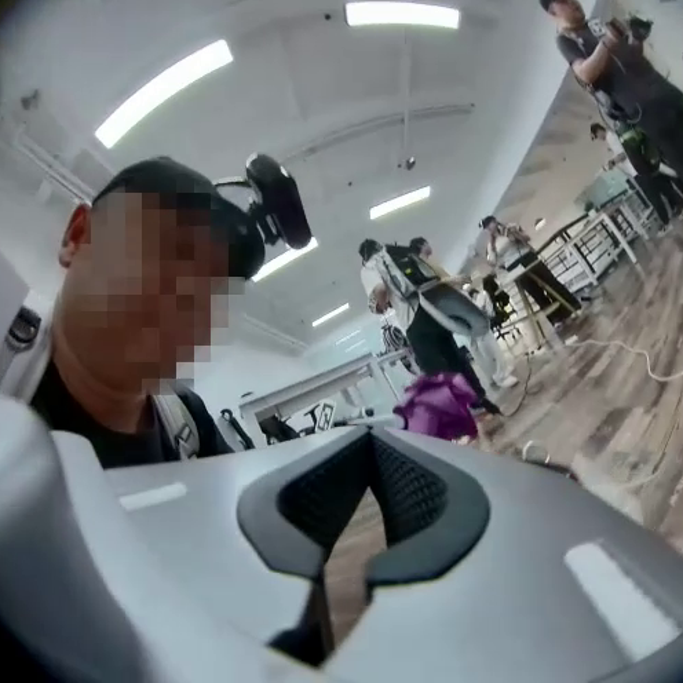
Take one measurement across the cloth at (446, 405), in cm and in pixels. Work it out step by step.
True size ~ 9.5 cm
Endpoints: (400, 401), (473, 408)
Apparent size = sqrt((473 - 400)**2 + (408 - 401)**2) = 73 px
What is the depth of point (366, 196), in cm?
368.5
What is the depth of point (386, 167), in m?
3.182
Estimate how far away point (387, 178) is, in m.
3.446
